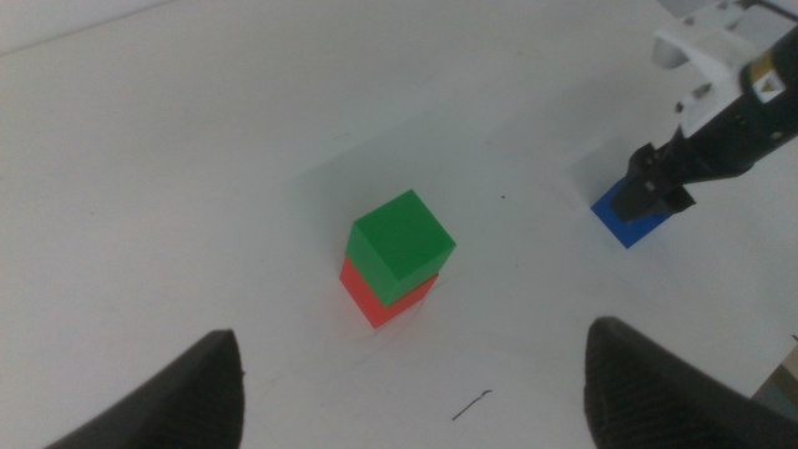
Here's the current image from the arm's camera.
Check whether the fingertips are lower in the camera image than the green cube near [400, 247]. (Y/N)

Y.

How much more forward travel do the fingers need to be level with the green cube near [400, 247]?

22.3 centimeters more.

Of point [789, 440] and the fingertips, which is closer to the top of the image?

The fingertips are closer to the top edge than point [789, 440].

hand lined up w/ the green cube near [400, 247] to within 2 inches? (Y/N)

N

